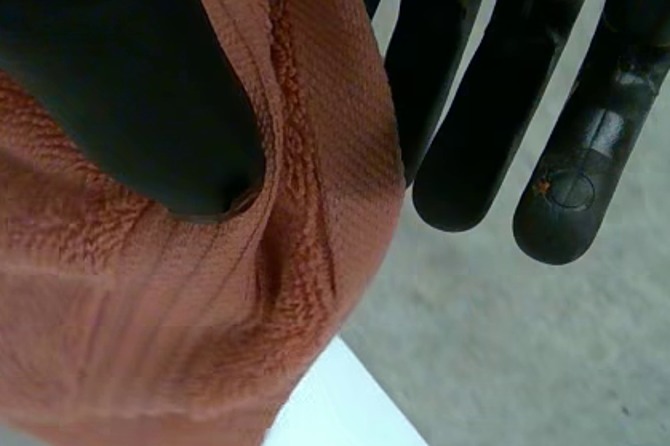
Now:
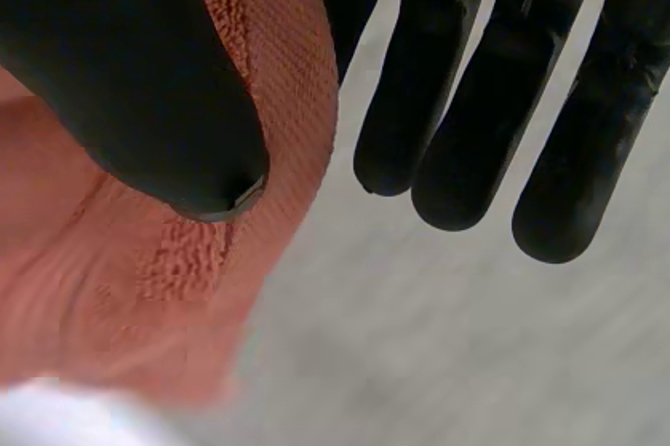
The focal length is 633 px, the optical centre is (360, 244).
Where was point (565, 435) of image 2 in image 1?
[623, 308]
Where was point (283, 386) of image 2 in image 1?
[403, 222]
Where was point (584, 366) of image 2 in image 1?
[655, 257]
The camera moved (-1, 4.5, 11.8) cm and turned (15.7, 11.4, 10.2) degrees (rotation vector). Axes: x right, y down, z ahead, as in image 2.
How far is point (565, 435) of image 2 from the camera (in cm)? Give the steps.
Same point in image 1: (623, 308)
Lens distortion: small
With the camera's turn undone = (623, 308) rotated by (-15.7, -11.4, -10.2) degrees = (518, 445)
Parallax in x = 518 − 565 = -47 px
Pixels from centre = 518 − 360 = 158 px
Depth = (focal length × move right − pixels from centre × move ahead) / parallax = (633 × (-1) − 158 × 11.8) / (-47) = (-633 − 1864.4) / (-47) = -2497.4 / (-47) = 53.1 cm
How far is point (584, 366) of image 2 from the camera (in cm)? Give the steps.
Same point in image 1: (655, 257)
Lens distortion: small
With the camera's turn undone = (655, 257) rotated by (-15.7, -11.4, -10.2) degrees = (533, 388)
Parallax in x = 533 − 584 = -51 px
Pixels from centre = 533 − 360 = 173 px
Depth = (focal length × move right − pixels from centre × move ahead) / parallax = (633 × (-1) − 173 × 11.8) / (-51) = (-633 − 2041.4) / (-51) = -2674.4 / (-51) = 52.4 cm
